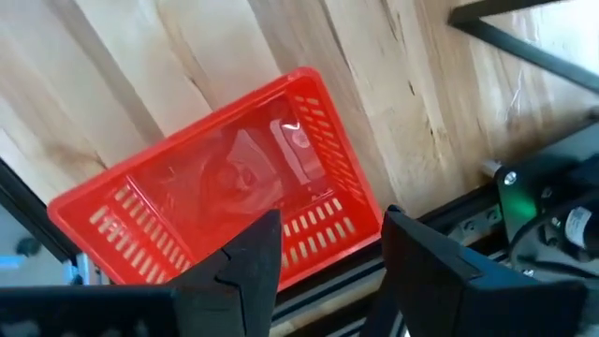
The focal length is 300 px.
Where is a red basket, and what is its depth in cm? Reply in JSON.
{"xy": [225, 206], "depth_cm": 22.9}
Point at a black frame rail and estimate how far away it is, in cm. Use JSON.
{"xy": [525, 49], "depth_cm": 22.7}
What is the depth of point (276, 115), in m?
0.21
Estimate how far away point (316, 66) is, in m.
0.21
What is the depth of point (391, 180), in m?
0.25
